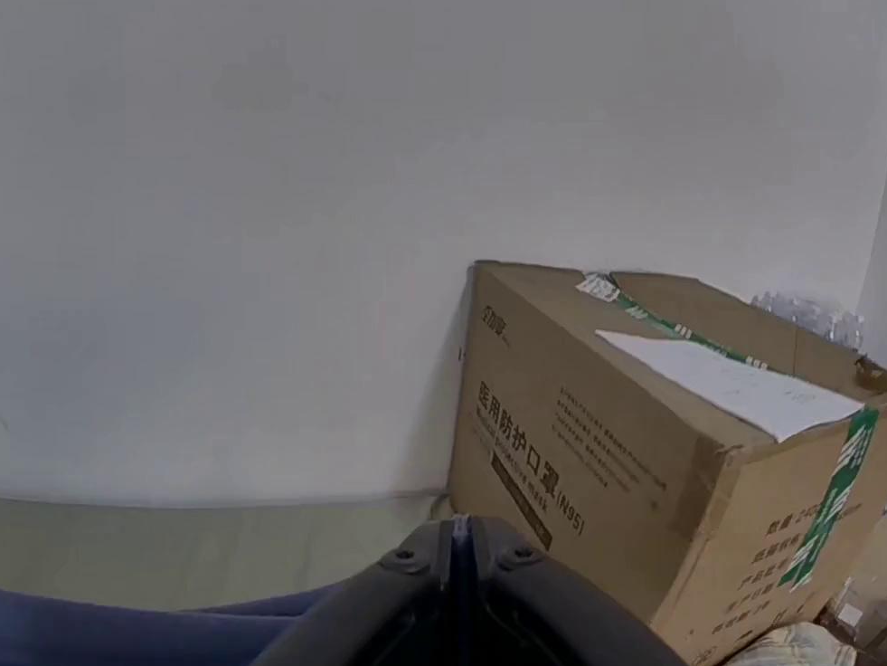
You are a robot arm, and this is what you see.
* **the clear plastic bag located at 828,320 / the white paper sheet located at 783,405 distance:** 1207 millimetres
